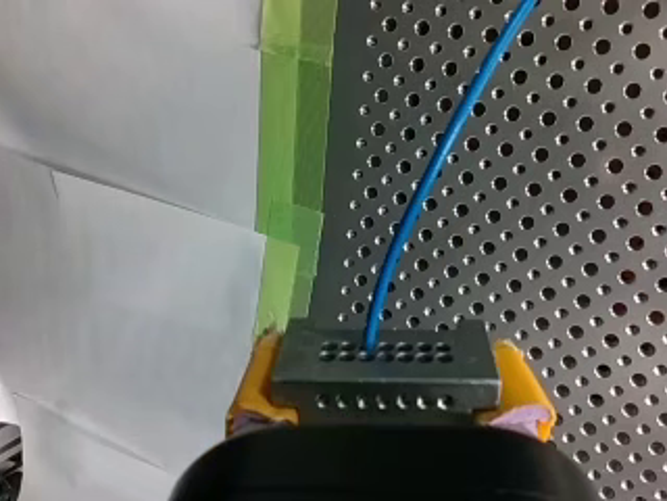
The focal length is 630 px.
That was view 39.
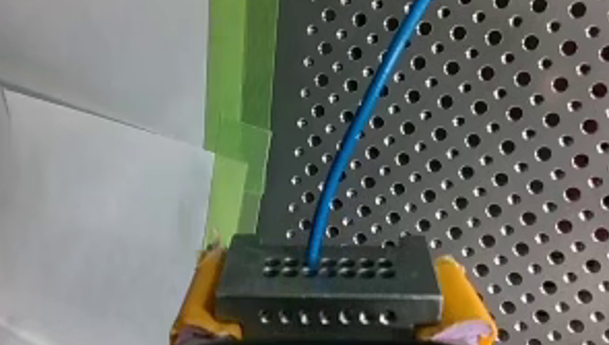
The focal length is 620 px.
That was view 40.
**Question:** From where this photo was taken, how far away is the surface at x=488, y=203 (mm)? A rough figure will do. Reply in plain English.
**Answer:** About 376 mm.

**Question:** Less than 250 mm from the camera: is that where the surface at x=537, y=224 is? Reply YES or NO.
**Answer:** NO

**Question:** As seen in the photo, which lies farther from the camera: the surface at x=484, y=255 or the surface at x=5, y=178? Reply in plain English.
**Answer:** Looks like the surface at x=5, y=178.

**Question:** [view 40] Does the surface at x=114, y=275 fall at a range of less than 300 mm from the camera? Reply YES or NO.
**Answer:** NO

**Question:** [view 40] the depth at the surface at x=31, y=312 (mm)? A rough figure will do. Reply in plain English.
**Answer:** It's about 587 mm away.

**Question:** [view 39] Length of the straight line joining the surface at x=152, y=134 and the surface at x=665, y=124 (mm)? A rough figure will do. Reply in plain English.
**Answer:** It's about 339 mm.

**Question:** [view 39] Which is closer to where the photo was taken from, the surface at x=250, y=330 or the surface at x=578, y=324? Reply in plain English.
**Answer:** Closer: the surface at x=578, y=324

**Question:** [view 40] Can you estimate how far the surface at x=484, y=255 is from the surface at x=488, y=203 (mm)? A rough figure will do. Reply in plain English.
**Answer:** About 34 mm, straight-line.

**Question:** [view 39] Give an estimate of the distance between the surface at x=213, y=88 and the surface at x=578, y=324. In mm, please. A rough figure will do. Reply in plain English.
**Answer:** 283 mm or so.

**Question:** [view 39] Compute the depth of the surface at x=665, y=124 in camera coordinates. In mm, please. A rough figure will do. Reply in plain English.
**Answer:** Approximately 324 mm.

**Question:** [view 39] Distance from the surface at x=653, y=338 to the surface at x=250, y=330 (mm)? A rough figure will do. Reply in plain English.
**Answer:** About 276 mm.

